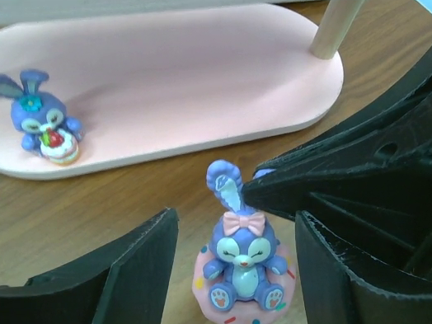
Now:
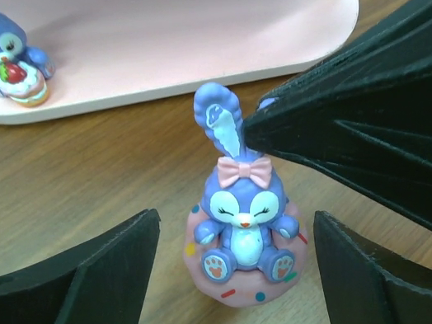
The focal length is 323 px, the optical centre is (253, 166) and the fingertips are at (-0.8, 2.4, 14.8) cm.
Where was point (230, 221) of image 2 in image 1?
[232, 261]
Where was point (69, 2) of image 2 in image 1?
[99, 76]
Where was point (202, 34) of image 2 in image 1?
[208, 101]
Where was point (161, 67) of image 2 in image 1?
[173, 130]
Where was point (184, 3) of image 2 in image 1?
[194, 75]
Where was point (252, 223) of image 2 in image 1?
[250, 262]
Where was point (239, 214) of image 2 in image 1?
[239, 255]
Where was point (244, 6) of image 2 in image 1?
[245, 76]
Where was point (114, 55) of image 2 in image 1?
[134, 120]
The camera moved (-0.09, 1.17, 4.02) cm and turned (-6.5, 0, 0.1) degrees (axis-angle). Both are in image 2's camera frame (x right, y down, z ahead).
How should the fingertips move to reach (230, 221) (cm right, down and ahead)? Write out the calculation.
In image 1: (232, 261)
Lens distortion: small
Corrected for the turn = (232, 261) rotated by (6.5, 0, -0.1) degrees = (233, 222)
Disparity in x = 233 − 230 = 3 px, too small to triangulate
Depth by eye ≈ 13.5 cm
Right of the camera = (x − centre x) × depth ÷ focal length = (230 − 253) × 13.5 ÷ 323 = -1.0 cm
Down from the camera = (y − centre y) × depth ÷ focal length = (221 − 166) × 13.5 ÷ 323 = 2.3 cm
From the fingertips = (right, down, depth) − fingertips = (-1.0, 2.3, 13.5) − (-0.8, 2.4, 14.8) = (-0.2, -0.1, -1.3) cm
Between the fingers? maybe
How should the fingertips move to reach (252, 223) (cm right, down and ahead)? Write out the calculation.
In image 1: (250, 262)
Lens distortion: small
Corrected for the turn = (250, 262) rotated by (6.5, 0, -0.1) degrees = (250, 223)
Disparity in x = 250 − 252 = -2 px, too small to triangulate
Depth by eye ≈ 13.2 cm
Right of the camera = (x − centre x) × depth ÷ focal length = (252 − 253) × 13.2 ÷ 323 = 0.0 cm
Down from the camera = (y − centre y) × depth ÷ focal length = (223 − 166) × 13.2 ÷ 323 = 2.3 cm
From the fingertips = (right, down, depth) − fingertips = (0.0, 2.3, 13.2) − (-0.8, 2.4, 14.8) = (0.8, -0.1, -1.6) cm
Between the fingers? maybe
